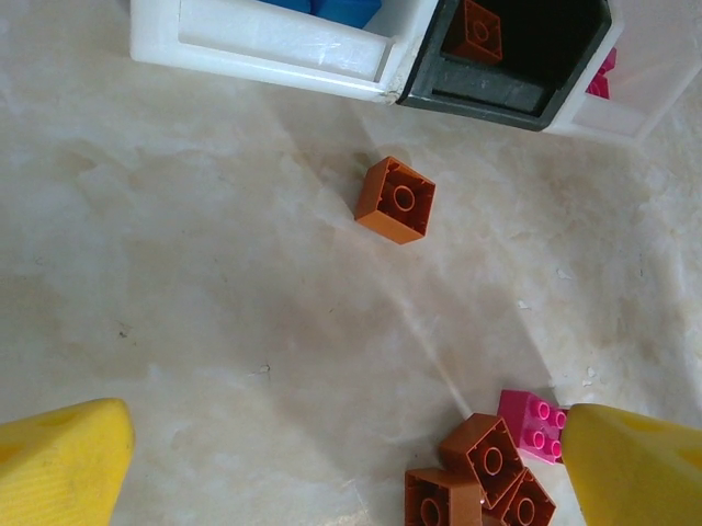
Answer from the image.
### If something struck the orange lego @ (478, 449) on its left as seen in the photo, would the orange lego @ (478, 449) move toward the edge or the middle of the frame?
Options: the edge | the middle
the edge

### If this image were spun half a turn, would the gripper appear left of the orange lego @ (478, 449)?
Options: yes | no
no

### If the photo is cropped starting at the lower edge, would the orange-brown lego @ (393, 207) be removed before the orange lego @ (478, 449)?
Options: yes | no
no

